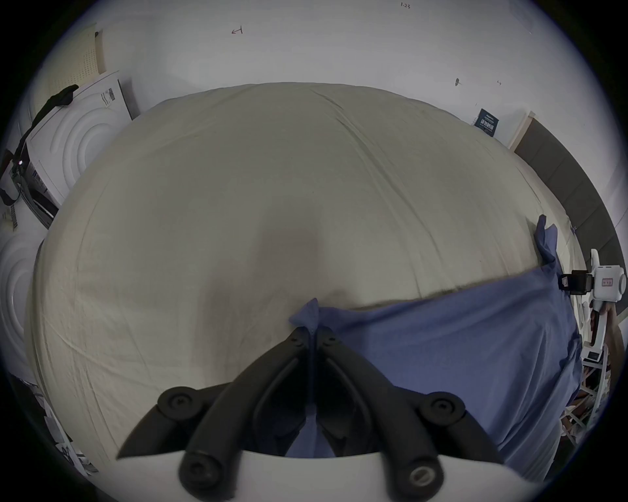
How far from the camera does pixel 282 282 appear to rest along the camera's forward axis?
0.126 m

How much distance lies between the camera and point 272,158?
0.194 meters

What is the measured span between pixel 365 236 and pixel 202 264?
0.133 metres

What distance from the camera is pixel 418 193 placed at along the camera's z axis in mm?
182

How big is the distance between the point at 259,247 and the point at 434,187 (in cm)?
21.5

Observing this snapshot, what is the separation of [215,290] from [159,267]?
0.063 meters

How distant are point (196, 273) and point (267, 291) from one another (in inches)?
2.32

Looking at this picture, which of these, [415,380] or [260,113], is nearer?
[415,380]

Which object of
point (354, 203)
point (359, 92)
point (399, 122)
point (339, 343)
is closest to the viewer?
point (339, 343)

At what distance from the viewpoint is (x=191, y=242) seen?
0.447ft

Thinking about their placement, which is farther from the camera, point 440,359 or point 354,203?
point 354,203

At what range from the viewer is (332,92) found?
1.287 feet

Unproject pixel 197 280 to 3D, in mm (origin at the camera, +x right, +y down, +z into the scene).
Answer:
(-89, 22, 121)

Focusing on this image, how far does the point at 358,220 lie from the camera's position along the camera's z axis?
156mm

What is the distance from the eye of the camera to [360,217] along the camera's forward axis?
0.157 meters

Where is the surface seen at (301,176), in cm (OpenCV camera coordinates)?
(-1.4, -7.7, 17.9)

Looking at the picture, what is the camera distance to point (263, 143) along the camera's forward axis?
0.210m

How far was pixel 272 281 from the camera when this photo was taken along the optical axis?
0.126 metres

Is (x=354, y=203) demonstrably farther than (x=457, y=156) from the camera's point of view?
No

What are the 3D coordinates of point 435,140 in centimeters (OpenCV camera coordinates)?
(24.4, -22.5, 27.9)

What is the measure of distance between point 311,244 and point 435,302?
10.8 centimetres

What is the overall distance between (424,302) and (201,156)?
297 mm

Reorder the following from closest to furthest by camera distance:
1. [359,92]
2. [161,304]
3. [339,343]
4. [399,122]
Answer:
[339,343] < [161,304] < [399,122] < [359,92]
